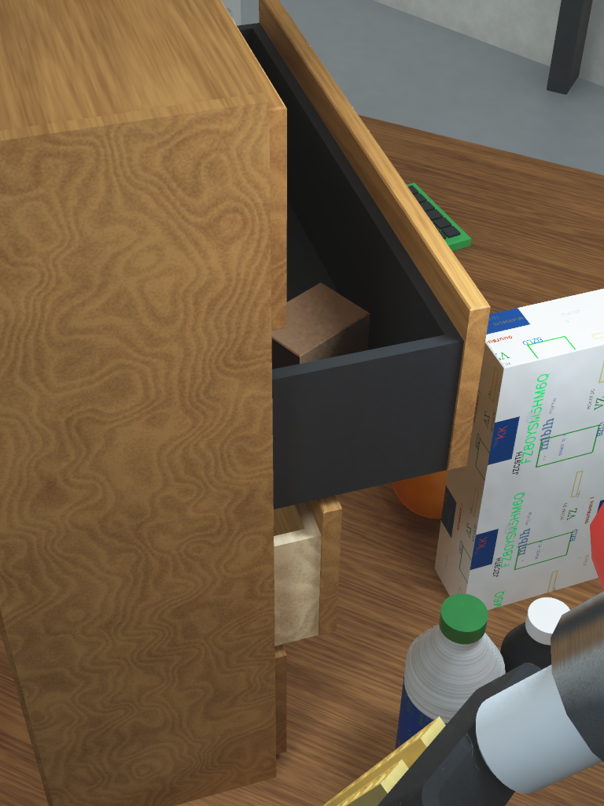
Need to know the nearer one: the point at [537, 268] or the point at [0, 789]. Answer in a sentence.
The point at [0, 789] is in front.
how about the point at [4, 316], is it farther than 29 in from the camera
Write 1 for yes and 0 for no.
0
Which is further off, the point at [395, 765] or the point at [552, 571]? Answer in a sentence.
The point at [552, 571] sits farther back.
